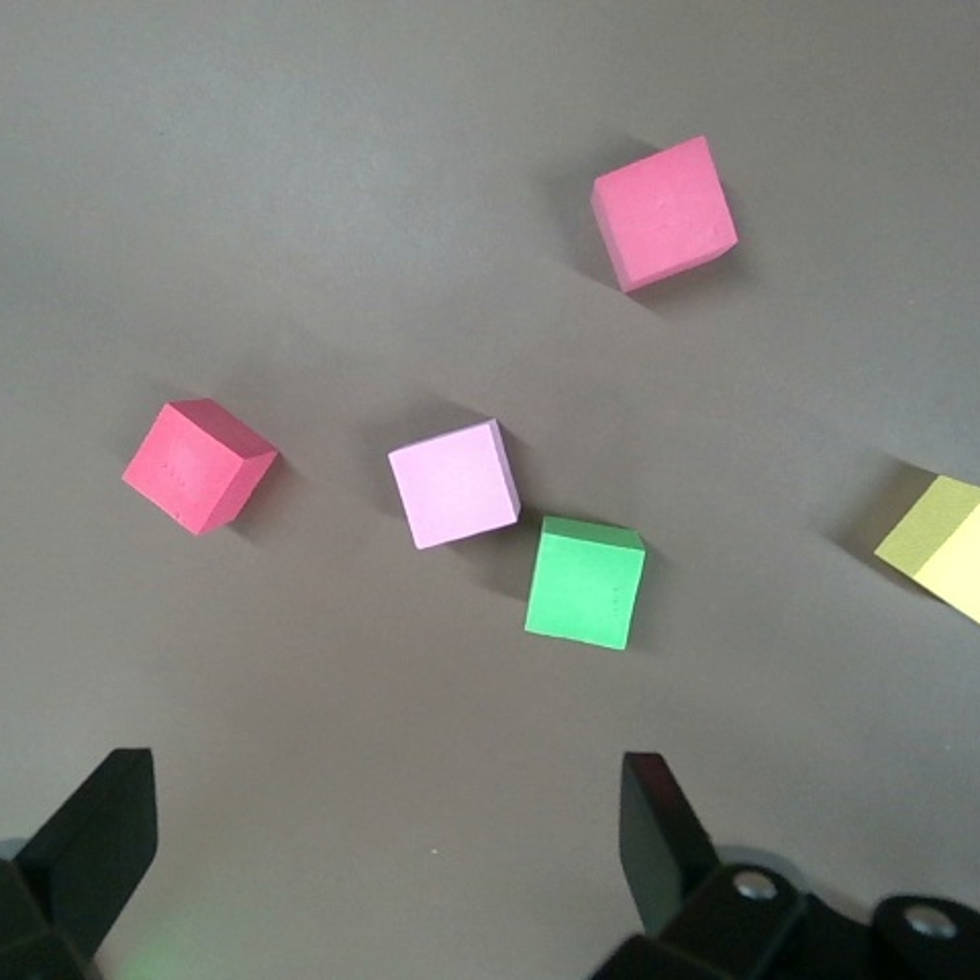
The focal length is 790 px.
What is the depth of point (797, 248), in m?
0.469
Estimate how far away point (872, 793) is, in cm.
51.6
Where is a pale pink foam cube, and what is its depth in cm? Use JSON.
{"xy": [456, 478], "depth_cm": 46.4}
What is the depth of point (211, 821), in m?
0.601
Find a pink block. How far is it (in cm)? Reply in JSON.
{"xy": [660, 209], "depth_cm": 42.3}
